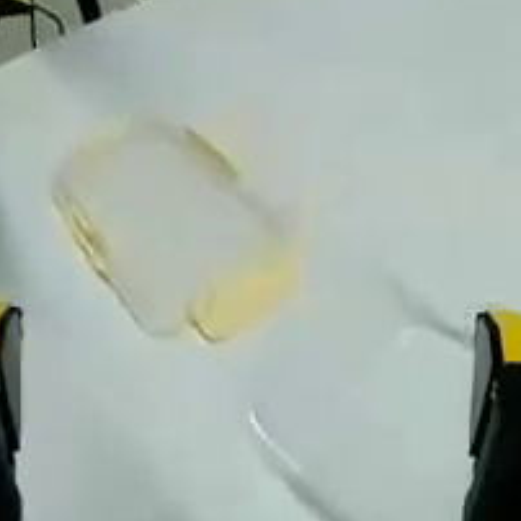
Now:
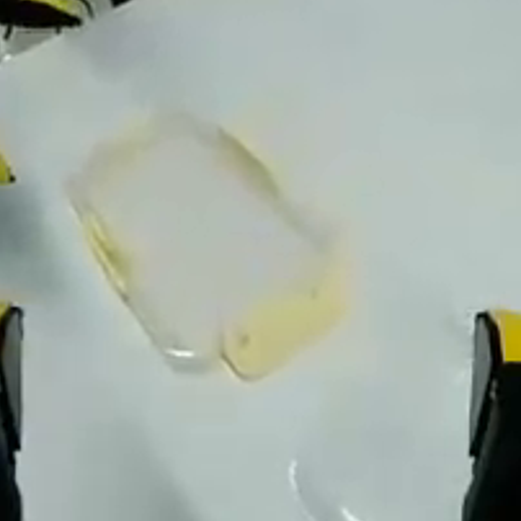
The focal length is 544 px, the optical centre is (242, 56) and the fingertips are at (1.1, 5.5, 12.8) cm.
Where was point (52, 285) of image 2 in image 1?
[37, 268]
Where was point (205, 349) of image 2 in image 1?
[176, 317]
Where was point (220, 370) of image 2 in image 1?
[189, 334]
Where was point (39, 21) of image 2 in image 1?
out of view
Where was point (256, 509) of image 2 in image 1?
[225, 459]
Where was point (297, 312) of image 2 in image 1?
[260, 286]
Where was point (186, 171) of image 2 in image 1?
[158, 167]
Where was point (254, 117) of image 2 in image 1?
[219, 119]
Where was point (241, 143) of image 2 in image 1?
[208, 141]
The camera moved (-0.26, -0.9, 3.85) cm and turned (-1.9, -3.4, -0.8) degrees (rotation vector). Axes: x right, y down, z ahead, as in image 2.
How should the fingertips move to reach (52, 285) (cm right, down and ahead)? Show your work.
Same point in image 1: (37, 268)
Lens distortion: noticeable, but triangulation still works here
Corrected for the turn = (37, 268) rotated by (1.9, 3.4, 0.8) degrees = (73, 241)
Parallax in y = 241 − 285 = -44 px
Pixels from centre = 241 − 56 = 185 px
Depth = (focal length × move down − pixels from centre × move ahead) / parallax = (544 × (-0.9) − 185 × 3.85) / (-44) = (-489.6 − 712.25) / (-44) = -1201.85 / (-44) = 27.3 cm
Right of the camera ≈ -10.7 cm
Down from the camera ≈ 12.8 cm
Offset = (right, down, depth) − fingertips = (-10.7, 12.8, 27.3) − (1.1, 5.5, 12.8) = (-11.8, 7.3, 14.5) cm
If I closed now, would that point be between the fingertips? no
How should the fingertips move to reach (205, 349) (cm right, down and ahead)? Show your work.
Same point in image 1: (176, 317)
Lens distortion: too large to triangulate
Depth ≈ 23.5 cm
Right of the camera ≈ -1.8 cm
Down from the camera ≈ 14.1 cm
Offset = (right, down, depth) − fingertips = (-1.8, 14.1, 23.5) − (1.1, 5.5, 12.8) = (-2.9, 8.6, 10.7) cm
If I closed now, would that point be between the fingertips? no
